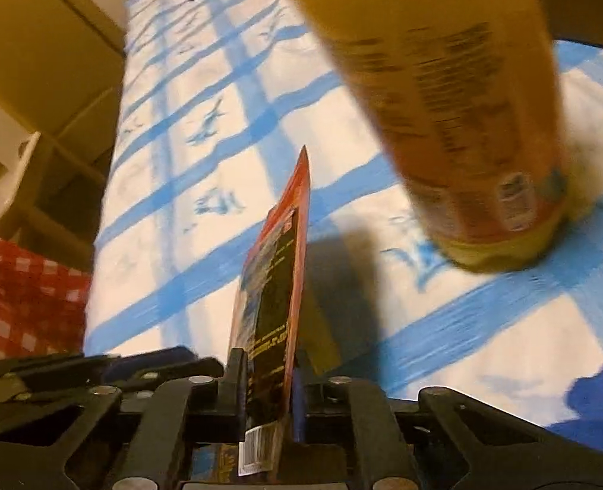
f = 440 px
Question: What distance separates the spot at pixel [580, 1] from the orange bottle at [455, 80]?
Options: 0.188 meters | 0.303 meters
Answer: 0.188 meters

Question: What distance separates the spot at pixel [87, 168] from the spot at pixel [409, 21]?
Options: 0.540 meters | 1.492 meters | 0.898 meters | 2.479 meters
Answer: 1.492 meters

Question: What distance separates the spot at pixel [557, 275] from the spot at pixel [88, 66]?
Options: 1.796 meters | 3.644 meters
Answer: 1.796 meters

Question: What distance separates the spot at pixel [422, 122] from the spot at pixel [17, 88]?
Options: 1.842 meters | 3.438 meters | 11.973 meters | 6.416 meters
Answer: 1.842 meters

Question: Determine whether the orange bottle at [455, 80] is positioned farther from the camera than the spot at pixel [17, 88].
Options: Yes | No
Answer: No

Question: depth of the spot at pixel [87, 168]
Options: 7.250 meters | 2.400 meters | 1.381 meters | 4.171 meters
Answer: 1.381 meters

